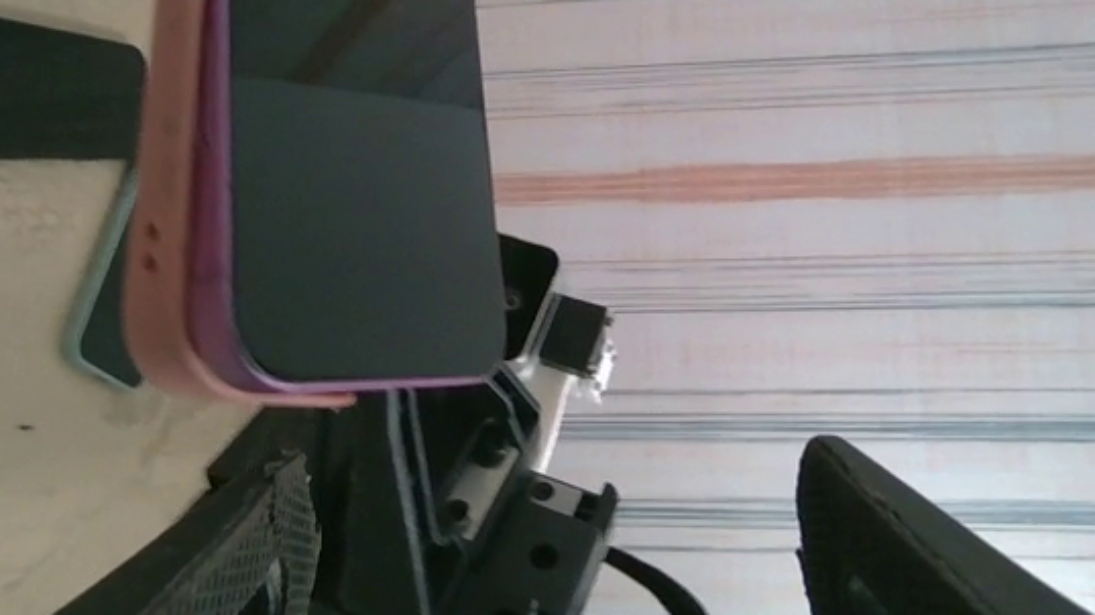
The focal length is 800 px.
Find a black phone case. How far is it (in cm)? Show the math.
Position in the image: (27, 90)
Edge pixels: (35, 157), (38, 24)
Apparent span = √((38 - 35)² + (157 - 24)²) = 133 px
True span ≈ 7.3 cm
Distance = focal length × true span / apparent span = 800 × 7.3 / 133 = 43.9 cm
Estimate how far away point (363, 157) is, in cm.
13.7
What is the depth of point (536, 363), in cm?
24.8
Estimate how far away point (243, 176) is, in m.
0.112
